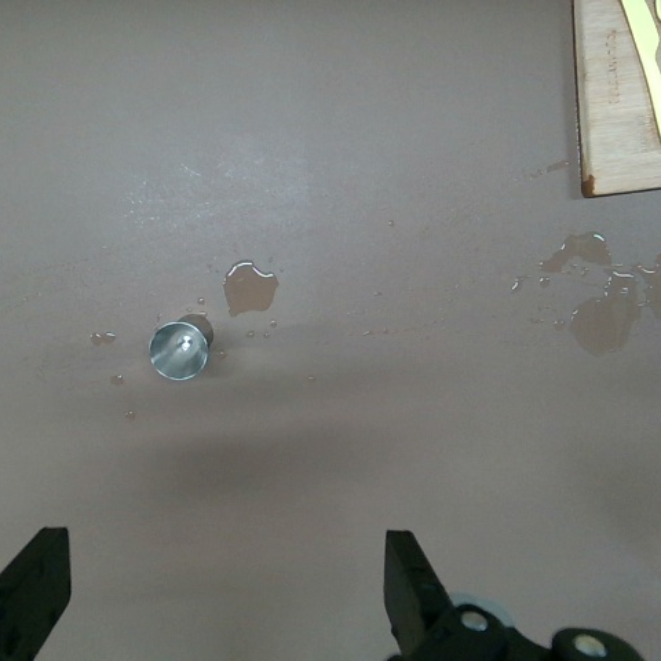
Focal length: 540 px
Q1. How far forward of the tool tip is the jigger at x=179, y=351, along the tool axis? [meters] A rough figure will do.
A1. Approx. 0.27 m.

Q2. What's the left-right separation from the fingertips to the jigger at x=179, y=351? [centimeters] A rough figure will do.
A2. Should be 6 cm left.

